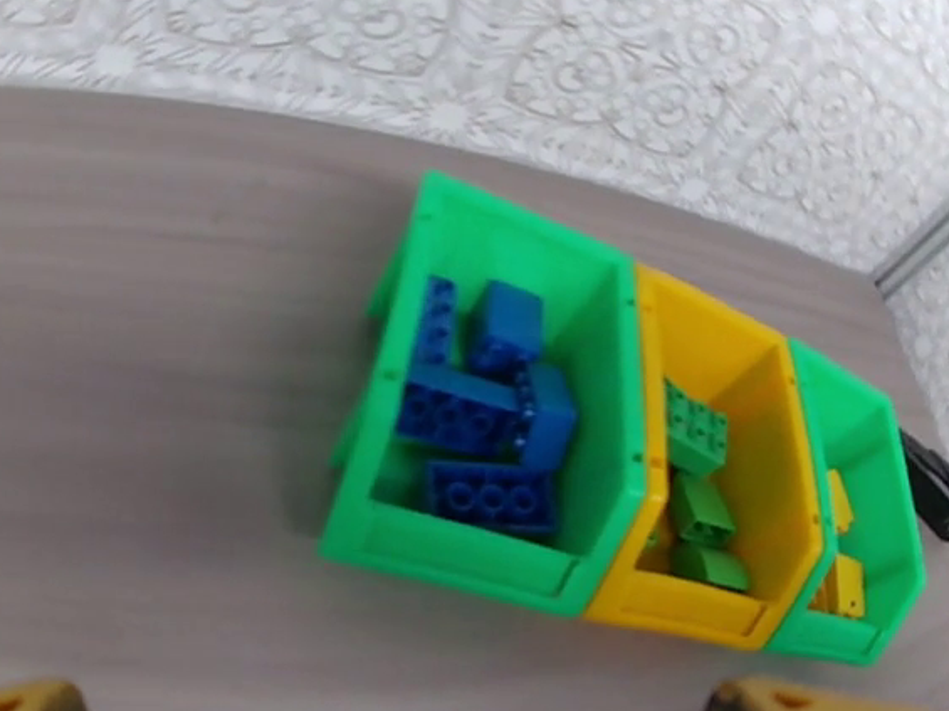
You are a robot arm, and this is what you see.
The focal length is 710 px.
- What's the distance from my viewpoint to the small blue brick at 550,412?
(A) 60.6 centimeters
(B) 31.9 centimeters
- B
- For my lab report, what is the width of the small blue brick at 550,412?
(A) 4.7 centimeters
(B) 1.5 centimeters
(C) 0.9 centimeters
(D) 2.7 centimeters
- D
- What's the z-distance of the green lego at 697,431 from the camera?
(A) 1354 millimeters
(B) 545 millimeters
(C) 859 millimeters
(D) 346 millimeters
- D
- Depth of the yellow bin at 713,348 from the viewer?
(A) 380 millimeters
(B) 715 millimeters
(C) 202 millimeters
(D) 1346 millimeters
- A
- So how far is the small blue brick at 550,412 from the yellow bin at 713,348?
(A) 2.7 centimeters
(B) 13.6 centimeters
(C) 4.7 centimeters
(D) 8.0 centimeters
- B
